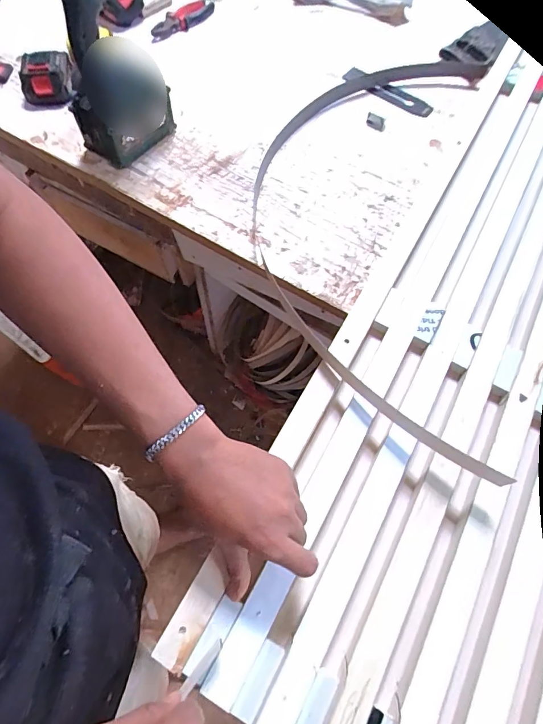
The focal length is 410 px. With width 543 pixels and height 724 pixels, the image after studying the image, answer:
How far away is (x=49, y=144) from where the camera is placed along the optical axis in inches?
28.32

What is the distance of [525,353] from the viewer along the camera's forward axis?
0.485 meters

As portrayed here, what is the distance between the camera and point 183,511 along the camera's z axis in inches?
46.78

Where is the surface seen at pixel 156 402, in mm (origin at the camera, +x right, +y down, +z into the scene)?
(-90, 32, 322)

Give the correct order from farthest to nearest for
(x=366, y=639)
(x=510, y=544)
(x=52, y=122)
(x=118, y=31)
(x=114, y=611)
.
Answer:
(x=118, y=31) → (x=52, y=122) → (x=510, y=544) → (x=366, y=639) → (x=114, y=611)

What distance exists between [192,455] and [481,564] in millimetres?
307

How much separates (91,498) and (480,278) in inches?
20.67

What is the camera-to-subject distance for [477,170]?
66.6 cm

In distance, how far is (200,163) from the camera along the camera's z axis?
0.685 m

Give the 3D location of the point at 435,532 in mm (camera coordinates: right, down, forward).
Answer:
(167, 174, 416)

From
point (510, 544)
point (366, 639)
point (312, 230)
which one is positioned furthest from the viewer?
point (312, 230)

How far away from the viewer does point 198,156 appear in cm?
69.0

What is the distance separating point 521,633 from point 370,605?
0.140m

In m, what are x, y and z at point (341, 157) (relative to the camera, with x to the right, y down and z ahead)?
(0.117, -0.341, 0.683)

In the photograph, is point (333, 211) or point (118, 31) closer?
point (333, 211)

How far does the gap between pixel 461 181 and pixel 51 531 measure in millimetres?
698

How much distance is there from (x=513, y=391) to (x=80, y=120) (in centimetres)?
72.5

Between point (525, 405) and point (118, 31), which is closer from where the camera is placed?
point (525, 405)

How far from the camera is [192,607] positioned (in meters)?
0.370

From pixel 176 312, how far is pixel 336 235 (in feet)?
2.963

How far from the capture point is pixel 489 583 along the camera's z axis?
39.6cm

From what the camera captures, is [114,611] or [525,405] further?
[525,405]

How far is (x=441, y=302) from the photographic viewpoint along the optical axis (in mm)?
516
